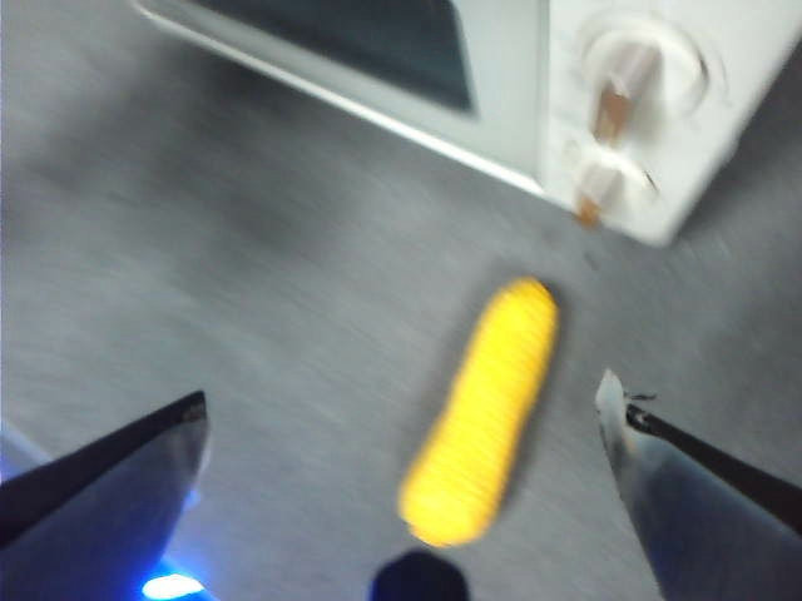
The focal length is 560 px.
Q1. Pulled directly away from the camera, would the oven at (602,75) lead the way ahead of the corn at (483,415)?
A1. No

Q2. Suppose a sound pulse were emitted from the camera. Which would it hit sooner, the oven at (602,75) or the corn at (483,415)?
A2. The oven

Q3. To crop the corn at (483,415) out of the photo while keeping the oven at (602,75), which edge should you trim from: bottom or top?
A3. Bottom

